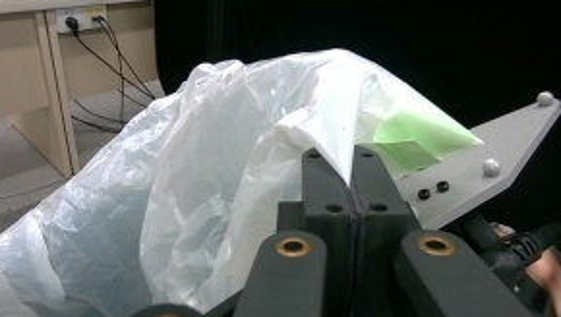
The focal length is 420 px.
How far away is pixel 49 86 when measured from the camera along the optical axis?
1526 millimetres

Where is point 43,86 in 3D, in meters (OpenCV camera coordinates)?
(-0.838, -0.259, 1.525)

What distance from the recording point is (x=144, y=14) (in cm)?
161.1

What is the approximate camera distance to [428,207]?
0.152m

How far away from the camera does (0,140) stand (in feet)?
6.319

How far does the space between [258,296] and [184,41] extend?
1.531 metres

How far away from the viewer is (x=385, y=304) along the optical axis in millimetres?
83

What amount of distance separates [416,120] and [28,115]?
1996 mm

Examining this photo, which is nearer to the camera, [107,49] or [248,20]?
[248,20]

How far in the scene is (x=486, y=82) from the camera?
85.6 cm

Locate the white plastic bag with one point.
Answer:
(213, 178)

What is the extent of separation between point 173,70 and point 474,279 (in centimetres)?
162.6

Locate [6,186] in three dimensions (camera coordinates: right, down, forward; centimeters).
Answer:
(-104.8, 10.7, 166.5)

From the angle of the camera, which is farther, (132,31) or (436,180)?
(132,31)

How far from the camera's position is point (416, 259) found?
0.221 ft

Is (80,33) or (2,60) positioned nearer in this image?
(2,60)

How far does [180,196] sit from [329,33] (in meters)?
0.990

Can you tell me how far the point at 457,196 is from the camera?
0.149 m
